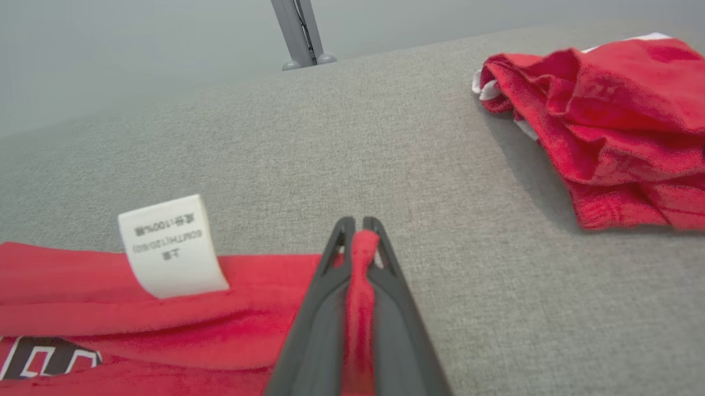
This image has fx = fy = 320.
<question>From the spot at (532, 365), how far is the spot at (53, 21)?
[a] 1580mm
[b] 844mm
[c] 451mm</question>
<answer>[b] 844mm</answer>
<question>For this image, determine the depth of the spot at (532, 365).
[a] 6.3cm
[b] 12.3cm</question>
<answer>[b] 12.3cm</answer>
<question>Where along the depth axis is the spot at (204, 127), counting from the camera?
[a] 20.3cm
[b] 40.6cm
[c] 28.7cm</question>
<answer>[c] 28.7cm</answer>
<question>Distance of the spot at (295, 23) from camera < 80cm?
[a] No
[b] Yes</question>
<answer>[b] Yes</answer>
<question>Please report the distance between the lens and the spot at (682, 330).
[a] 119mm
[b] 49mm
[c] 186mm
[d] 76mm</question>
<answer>[a] 119mm</answer>
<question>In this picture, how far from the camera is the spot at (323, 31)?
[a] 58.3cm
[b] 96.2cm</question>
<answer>[a] 58.3cm</answer>
